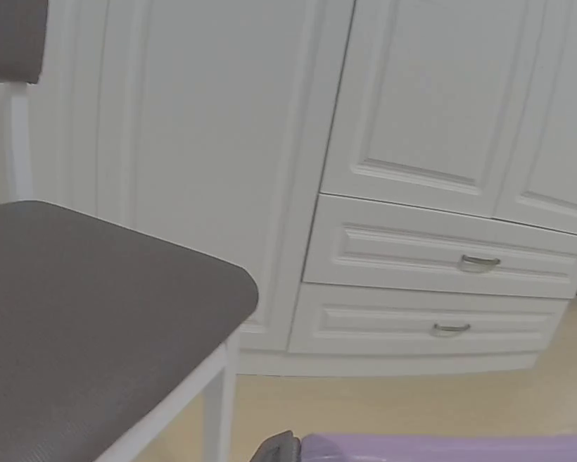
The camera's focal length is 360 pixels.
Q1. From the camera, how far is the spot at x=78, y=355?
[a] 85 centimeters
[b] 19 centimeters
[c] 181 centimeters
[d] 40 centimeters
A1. [b] 19 centimeters

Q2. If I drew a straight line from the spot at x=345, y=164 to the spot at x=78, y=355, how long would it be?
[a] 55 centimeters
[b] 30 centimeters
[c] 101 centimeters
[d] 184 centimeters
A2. [a] 55 centimeters

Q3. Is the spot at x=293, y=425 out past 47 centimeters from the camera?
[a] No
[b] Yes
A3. [b] Yes

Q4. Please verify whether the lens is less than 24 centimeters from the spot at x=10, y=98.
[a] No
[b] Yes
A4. [a] No

